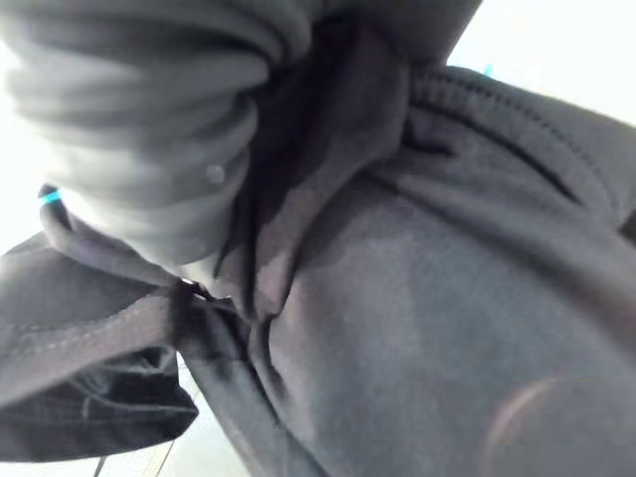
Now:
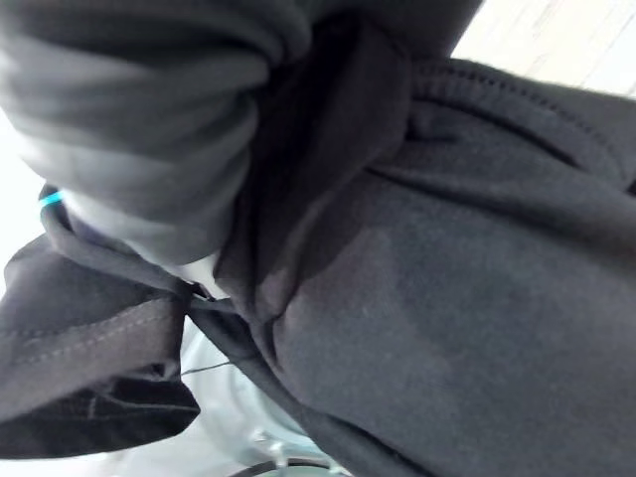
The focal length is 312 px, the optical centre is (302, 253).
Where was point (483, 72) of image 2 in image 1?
on the gripper
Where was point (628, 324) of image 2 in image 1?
out of view
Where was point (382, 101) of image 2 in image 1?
moved
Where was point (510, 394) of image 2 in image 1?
out of view
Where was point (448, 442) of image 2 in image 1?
out of view
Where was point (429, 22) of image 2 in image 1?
on the gripper
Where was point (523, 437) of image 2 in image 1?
out of view
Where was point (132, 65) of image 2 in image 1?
on the gripper
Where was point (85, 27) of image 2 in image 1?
on the gripper
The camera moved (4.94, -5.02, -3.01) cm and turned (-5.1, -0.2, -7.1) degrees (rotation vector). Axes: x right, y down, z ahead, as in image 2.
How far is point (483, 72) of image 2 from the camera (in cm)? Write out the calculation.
In image 1: it moves with the camera, so can't triangulate
Depth by eye ~ 7.0 cm
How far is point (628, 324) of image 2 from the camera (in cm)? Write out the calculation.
In image 1: out of view, so can't triangulate
Depth by eye ~ 6.1 cm
